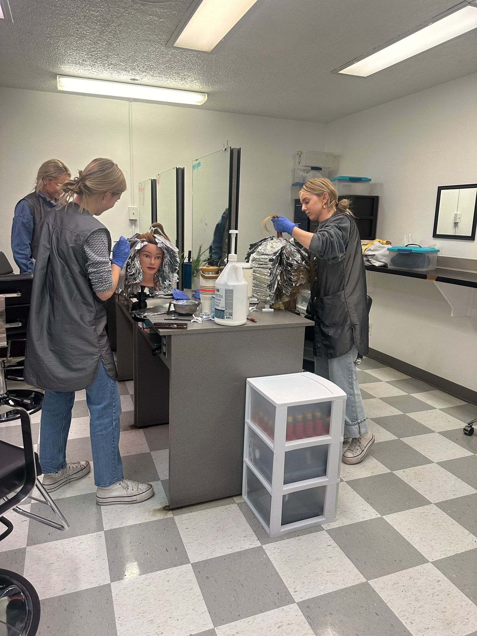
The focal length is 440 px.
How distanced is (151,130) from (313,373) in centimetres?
342

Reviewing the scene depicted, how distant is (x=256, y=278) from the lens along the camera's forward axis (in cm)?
226

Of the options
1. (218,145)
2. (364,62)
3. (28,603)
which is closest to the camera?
(28,603)

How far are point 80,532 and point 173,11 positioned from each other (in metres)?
2.60

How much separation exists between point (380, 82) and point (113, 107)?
249 cm

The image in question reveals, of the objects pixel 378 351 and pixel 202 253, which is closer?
pixel 202 253

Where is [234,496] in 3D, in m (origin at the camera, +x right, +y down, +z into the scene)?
(-0.02, 0.83, 2.02)

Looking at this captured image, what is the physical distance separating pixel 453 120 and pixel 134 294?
2.82m

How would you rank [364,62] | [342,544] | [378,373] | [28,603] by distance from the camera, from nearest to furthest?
[28,603] < [342,544] < [364,62] < [378,373]

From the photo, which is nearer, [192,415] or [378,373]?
[192,415]

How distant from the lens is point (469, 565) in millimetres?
1650

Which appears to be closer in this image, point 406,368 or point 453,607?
point 453,607

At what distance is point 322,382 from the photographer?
6.13 feet

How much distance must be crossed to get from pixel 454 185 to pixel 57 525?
11.3 feet

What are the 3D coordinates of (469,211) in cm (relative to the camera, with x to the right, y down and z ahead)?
(172, -79, 325)

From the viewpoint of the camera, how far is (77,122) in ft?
13.7

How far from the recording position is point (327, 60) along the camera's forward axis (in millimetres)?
3039

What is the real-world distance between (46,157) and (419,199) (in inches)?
135

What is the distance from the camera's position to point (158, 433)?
2.62 m

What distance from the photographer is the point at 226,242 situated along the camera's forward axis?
2.65 m

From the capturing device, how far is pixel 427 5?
7.41 feet

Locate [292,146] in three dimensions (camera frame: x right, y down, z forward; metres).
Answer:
(0.61, -1.93, 4.93)

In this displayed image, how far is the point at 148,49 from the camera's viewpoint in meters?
2.94
